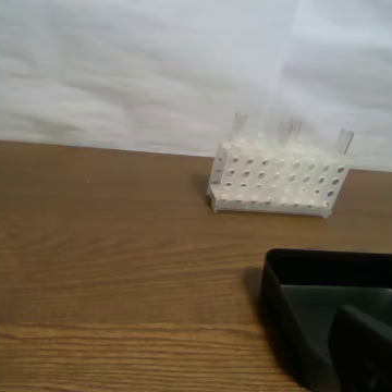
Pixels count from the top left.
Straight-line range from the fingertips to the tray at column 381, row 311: 363 millimeters.
